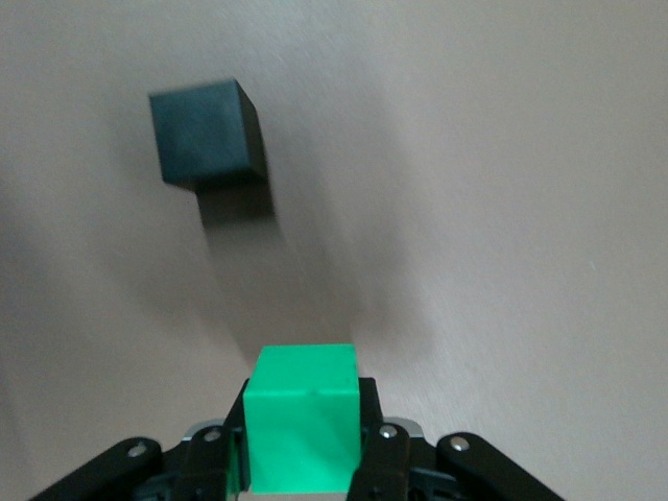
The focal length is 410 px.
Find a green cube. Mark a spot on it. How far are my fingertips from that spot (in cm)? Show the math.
Where the fingertips would meet: pixel (310, 399), depth ~ 16.4 cm
Green cube: pixel (303, 390), depth ~ 11.8 cm
Ahead = object depth - fingertip depth = 11.8 - 16.4 = -4.6 cm
Right of the fingertips ~ 0.1 cm
Down from the fingertips ~ -1.9 cm
Distance = sqrt(ahead**2 + right**2 + down**2) = sqrt((-4.6)**2 + 0.1**2 + (-1.9)**2) = 5.0 cm
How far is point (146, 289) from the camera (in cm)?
18.6
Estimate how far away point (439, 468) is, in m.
0.106
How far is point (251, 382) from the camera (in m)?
0.124
